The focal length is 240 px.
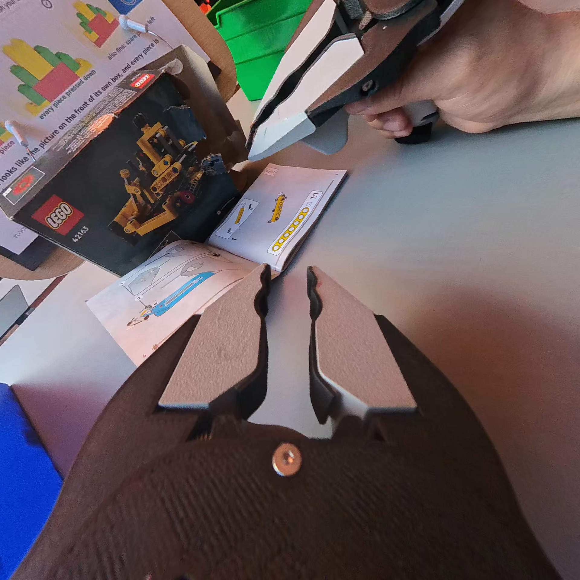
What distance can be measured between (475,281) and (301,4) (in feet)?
1.074

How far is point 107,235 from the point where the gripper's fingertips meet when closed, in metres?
0.148

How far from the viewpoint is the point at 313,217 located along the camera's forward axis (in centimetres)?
22.0

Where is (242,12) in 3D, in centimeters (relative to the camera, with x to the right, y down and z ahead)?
(-5.6, -32.2, 28.3)

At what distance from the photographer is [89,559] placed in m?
0.038

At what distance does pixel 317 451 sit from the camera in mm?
51

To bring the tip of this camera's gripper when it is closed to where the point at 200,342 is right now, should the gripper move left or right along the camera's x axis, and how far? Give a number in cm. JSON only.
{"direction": "left", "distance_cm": 3.0}

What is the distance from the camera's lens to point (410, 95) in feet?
0.519

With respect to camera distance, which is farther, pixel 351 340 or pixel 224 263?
pixel 224 263

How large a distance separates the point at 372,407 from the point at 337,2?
220 mm

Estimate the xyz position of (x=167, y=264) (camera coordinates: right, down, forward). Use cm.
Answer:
(-9.7, -2.1, 19.3)

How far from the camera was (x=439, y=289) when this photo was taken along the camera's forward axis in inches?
6.15

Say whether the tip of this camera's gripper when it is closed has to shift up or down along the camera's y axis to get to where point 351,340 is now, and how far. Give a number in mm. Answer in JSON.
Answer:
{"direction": "down", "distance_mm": 32}

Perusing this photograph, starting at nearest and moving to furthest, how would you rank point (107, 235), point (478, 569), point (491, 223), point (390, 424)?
point (478, 569)
point (390, 424)
point (491, 223)
point (107, 235)

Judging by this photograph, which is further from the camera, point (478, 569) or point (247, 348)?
point (247, 348)

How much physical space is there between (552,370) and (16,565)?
28.5cm

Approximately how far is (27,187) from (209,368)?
189 mm

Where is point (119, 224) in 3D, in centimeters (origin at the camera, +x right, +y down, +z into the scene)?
(-13.5, -5.2, 19.2)

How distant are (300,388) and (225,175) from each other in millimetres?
211

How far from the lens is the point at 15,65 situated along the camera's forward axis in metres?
0.200

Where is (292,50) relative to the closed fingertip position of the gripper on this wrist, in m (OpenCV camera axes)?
(0.002, -0.149, 0.014)

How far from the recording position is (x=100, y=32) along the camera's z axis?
0.227 meters

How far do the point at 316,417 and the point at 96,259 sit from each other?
0.199 metres

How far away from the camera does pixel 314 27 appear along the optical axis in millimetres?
156

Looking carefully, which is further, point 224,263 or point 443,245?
point 224,263

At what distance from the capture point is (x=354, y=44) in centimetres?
13.4

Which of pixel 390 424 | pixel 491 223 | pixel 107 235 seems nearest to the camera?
pixel 390 424
